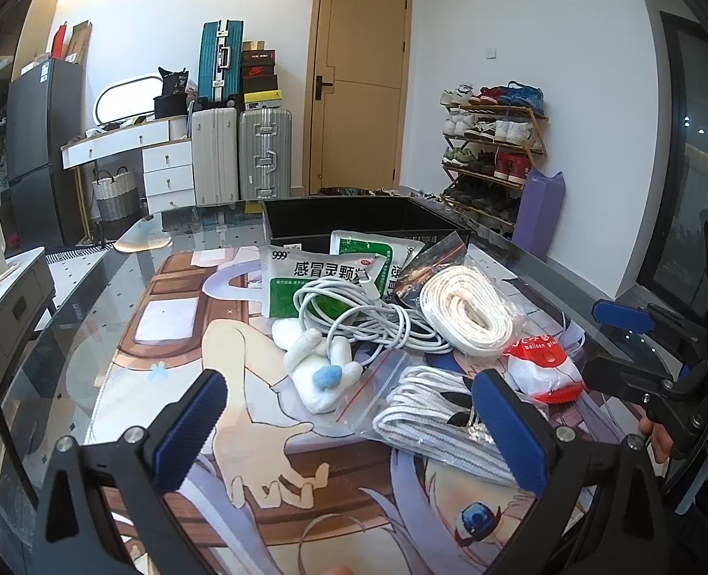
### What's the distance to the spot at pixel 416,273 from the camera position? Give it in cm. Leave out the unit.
23.6

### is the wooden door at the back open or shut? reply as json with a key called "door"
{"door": "shut"}

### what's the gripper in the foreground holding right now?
nothing, it's empty

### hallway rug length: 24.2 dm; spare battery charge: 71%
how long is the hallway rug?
24.2 dm

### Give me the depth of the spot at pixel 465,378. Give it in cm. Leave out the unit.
16.0

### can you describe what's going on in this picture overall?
a glass table with an anime-style mat has a pile of stuff on it, including a small plush, coiled cords, medicine packets and a black box. behind it there's a room with suitcases, a vanity desk, a fridge and a rack full of shoes. a gripper with blue pads reaches in from the bottom of the view.

